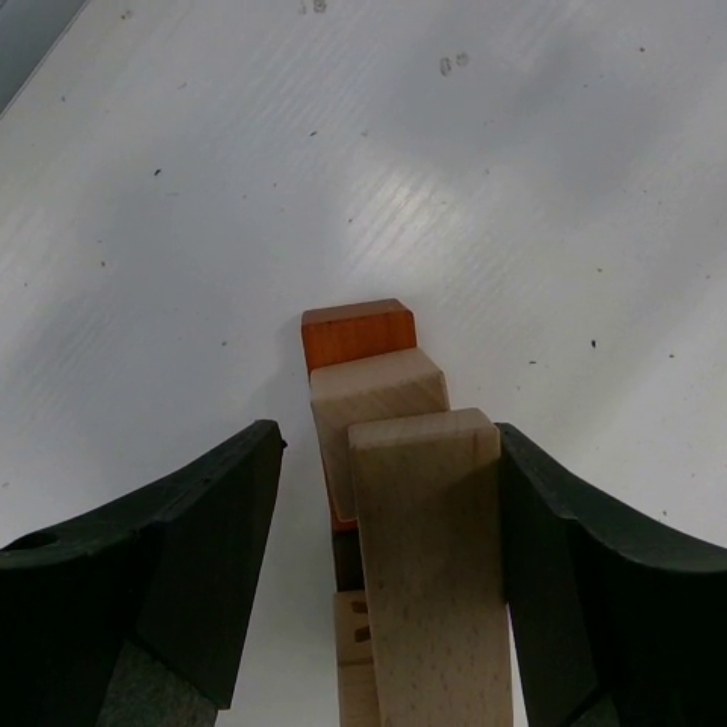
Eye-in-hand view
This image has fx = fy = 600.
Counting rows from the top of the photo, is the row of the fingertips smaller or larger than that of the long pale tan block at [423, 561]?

smaller

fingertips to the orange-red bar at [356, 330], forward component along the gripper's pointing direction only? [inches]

approx. 0.9 in

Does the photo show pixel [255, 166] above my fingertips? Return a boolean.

true

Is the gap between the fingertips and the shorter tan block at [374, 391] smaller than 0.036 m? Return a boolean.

true

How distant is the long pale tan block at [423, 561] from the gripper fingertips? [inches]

approx. 1.4 in

